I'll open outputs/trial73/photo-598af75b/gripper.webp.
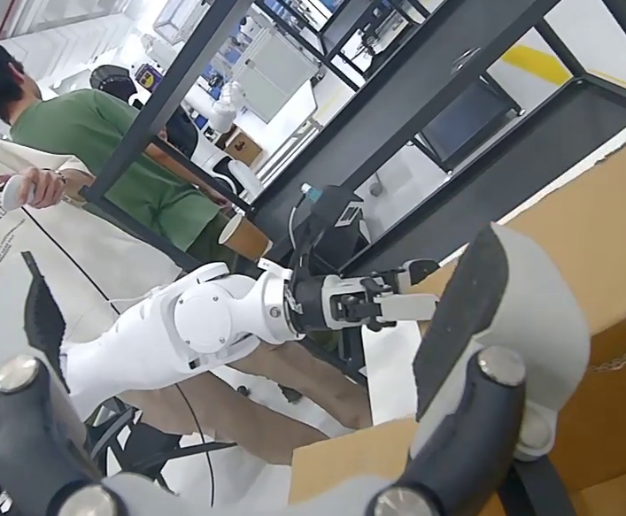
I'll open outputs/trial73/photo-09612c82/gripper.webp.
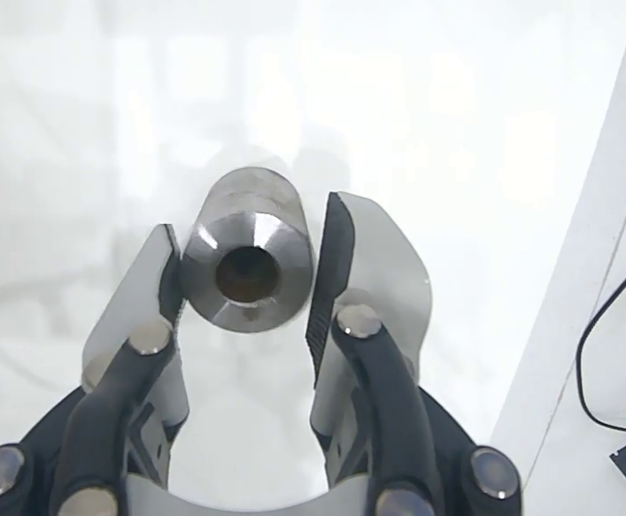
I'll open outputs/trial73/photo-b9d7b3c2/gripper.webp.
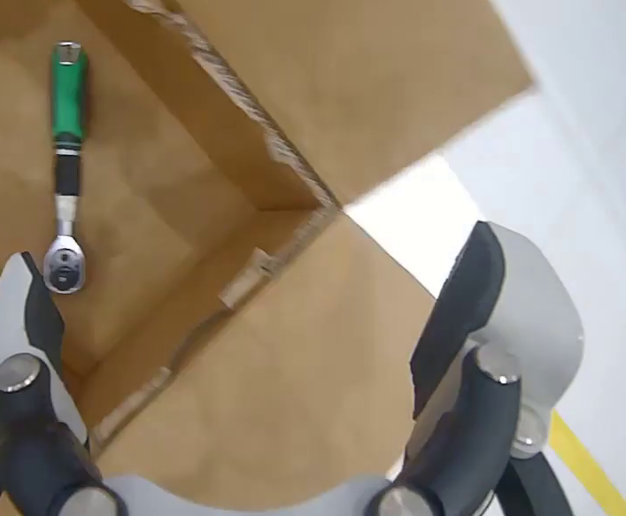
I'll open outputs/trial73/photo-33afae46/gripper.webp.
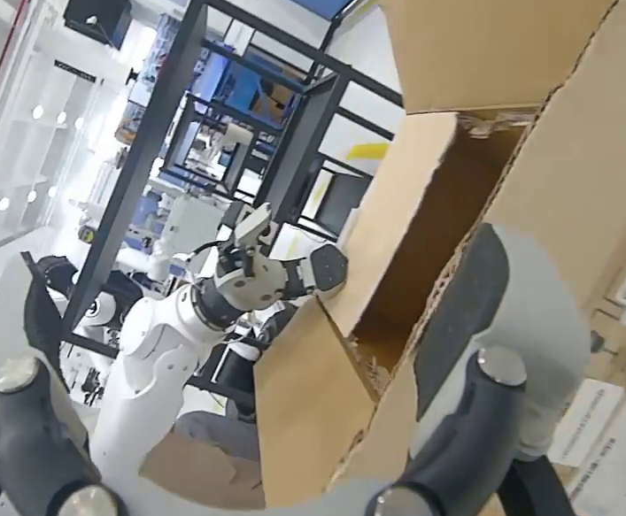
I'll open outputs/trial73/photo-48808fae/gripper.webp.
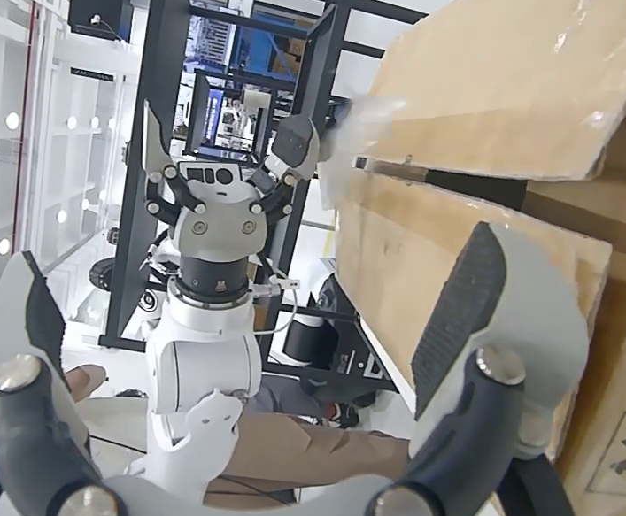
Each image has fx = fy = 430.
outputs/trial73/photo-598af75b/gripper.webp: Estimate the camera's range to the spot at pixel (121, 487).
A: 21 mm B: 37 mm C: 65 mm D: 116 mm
C: 65 mm
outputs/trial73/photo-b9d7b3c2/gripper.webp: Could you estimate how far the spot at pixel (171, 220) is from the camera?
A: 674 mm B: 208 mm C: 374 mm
C: 374 mm
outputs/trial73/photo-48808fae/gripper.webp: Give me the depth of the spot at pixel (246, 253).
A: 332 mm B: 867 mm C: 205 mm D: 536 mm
A: 332 mm
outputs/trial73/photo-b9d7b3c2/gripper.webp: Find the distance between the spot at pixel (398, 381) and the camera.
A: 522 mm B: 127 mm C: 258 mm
C: 258 mm
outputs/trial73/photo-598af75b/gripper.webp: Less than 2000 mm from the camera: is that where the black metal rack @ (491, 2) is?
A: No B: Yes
B: Yes
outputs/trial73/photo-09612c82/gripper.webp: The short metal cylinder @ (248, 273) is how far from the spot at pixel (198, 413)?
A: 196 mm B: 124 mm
B: 124 mm
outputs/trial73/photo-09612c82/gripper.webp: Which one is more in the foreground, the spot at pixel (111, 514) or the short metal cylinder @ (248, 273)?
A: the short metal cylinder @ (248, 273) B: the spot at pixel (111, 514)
B: the spot at pixel (111, 514)
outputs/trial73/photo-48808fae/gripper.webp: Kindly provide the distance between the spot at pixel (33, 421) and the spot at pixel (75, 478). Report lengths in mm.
13 mm.
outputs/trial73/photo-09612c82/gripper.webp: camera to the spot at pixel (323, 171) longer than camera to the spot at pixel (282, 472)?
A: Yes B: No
B: No
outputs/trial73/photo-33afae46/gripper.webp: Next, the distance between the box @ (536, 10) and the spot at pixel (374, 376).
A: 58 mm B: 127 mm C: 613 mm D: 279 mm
D: 279 mm
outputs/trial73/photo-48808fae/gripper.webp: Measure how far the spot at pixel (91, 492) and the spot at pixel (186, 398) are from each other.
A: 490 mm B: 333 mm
B: 333 mm
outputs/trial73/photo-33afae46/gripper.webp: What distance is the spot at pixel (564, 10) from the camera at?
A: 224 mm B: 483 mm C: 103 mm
A: 224 mm
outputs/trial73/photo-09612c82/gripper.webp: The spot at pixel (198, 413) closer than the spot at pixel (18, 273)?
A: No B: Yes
A: No
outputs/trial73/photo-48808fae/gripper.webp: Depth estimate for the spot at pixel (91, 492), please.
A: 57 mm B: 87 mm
A: 57 mm
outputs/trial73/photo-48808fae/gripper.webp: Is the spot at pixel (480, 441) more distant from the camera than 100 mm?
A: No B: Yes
A: No
